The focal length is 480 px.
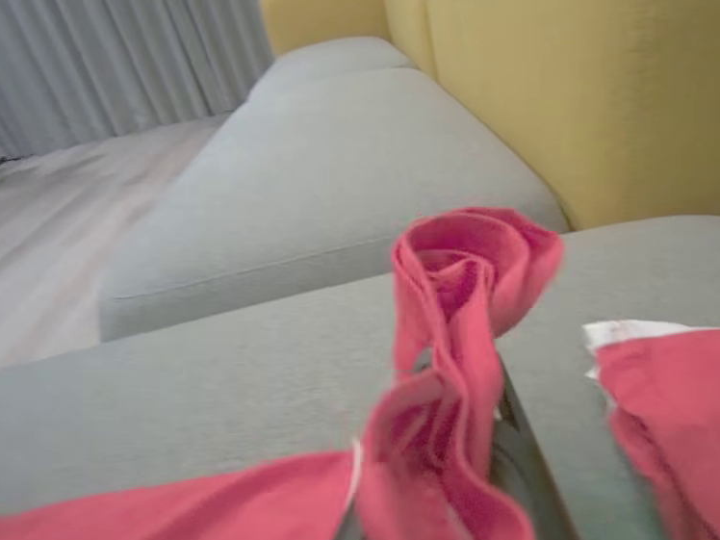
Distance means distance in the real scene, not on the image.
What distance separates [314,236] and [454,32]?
0.781 m

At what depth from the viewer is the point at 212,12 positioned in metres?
3.280

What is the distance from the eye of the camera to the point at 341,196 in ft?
1.952

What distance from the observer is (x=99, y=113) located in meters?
3.522

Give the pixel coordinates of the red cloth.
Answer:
(453, 391)

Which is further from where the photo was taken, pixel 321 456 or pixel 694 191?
pixel 694 191

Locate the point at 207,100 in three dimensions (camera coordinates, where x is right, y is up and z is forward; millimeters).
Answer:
(-980, 1107, 3505)

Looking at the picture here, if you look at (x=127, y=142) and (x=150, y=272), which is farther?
(x=127, y=142)

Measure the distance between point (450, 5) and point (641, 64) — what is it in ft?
2.522

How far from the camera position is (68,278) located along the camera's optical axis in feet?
5.169

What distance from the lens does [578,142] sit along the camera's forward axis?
51.9cm

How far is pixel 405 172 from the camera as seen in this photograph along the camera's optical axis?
0.620m

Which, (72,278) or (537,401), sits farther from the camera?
(72,278)

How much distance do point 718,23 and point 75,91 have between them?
382.9 centimetres

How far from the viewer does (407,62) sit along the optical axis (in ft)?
5.449

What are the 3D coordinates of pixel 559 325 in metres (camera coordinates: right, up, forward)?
(0.118, -0.032, 0.265)

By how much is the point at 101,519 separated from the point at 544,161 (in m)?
0.594

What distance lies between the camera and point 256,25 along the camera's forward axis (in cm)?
331.5
